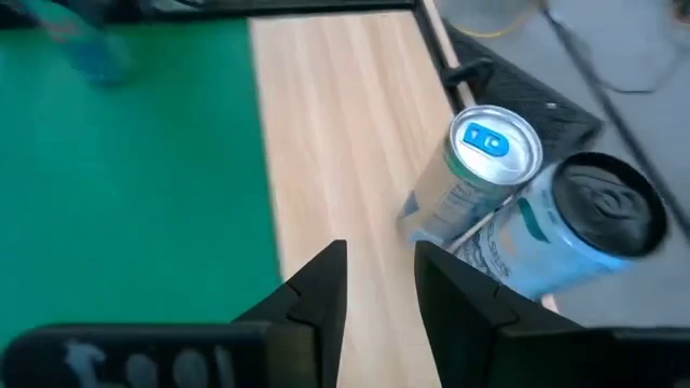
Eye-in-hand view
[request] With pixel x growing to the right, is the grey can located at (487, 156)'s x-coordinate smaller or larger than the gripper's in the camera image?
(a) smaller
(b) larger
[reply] (b)
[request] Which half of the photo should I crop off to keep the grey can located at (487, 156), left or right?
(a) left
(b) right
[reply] (a)
